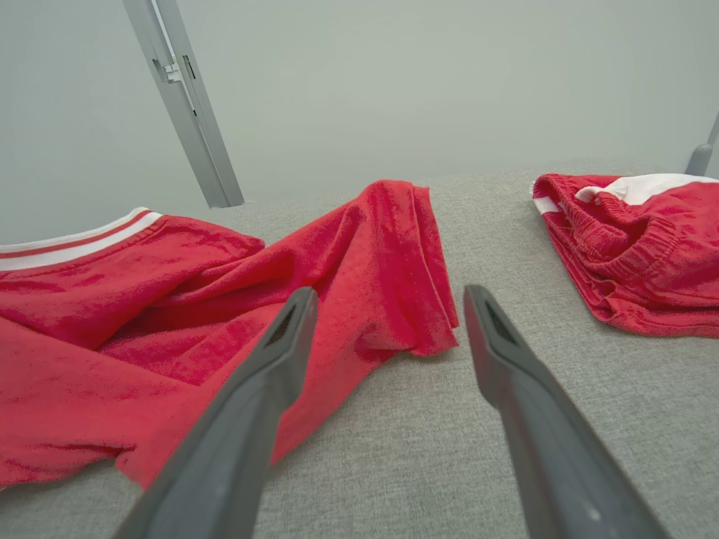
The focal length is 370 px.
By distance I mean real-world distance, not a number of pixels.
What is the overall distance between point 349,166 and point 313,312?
0.639m

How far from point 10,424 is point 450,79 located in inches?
26.93

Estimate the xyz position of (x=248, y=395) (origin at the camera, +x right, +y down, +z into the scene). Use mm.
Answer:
(-22, 25, 73)

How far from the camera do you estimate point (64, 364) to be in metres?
0.194

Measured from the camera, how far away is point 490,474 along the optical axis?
15.3 centimetres

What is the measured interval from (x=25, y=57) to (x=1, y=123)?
5.23 inches

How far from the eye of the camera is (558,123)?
0.675 m

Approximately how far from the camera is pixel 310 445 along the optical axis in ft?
0.571

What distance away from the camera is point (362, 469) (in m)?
0.163

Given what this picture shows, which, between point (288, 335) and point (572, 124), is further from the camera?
point (572, 124)

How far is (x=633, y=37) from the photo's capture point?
594 mm

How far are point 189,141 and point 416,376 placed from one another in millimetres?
646

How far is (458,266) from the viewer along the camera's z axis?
26.4 cm

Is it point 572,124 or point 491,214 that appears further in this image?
point 572,124

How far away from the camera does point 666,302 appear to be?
195mm

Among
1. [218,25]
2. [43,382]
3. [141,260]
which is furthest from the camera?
[218,25]

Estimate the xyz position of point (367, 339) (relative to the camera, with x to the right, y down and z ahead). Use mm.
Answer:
(4, 35, 186)

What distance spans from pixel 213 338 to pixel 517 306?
181 mm

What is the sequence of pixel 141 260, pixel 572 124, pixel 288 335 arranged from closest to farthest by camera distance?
pixel 288 335, pixel 141 260, pixel 572 124

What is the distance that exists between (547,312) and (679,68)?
73.2 centimetres

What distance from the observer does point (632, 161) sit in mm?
402

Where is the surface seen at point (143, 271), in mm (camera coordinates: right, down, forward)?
(-128, 1, 224)

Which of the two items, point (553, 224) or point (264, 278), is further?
point (553, 224)
